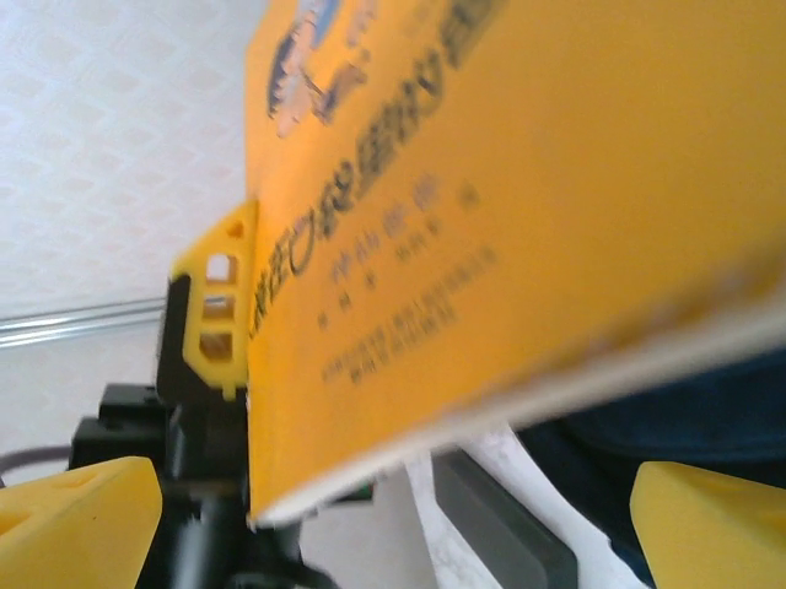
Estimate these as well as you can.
**Question:** Before grasping the bag at <700, 419>, should you move the gripper right?
[A] No
[B] Yes
**Answer:** B

**Question:** Find the depth of the bag at <700, 419>.
[A] 3 in
[B] 7 in
[C] 4 in
[D] 11 in
**Answer:** B

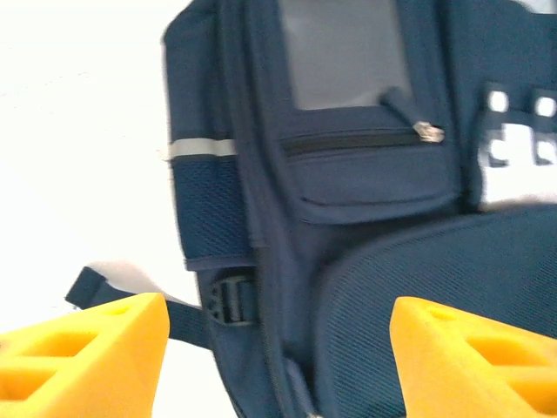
**Question:** Before grasping the bag at <365, 174>, should you move the gripper right?
[A] Yes
[B] No
**Answer:** A

**Question:** Find the depth of the bag at <365, 174>.
[A] 19 in
[B] 8 in
[C] 12 in
[D] 5 in
**Answer:** B

